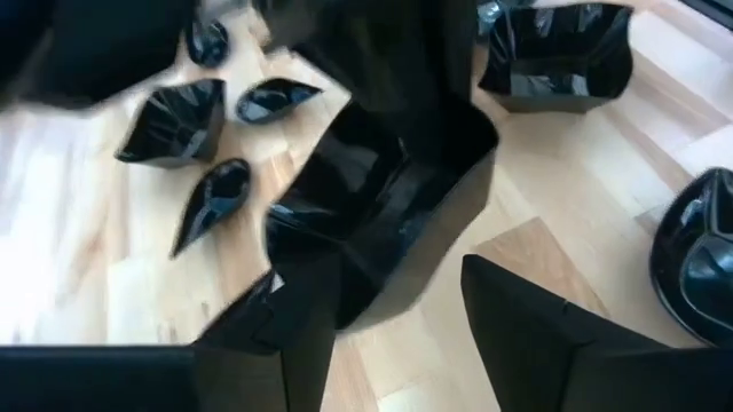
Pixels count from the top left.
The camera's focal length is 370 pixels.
You're trying to reach the squarish glossy black dish @ [691, 263]. Move left or right?
Right
How far does the TCP still need to travel forward to reach the level of the squarish glossy black dish @ [691, 263]? Use centimetres.
6.3cm
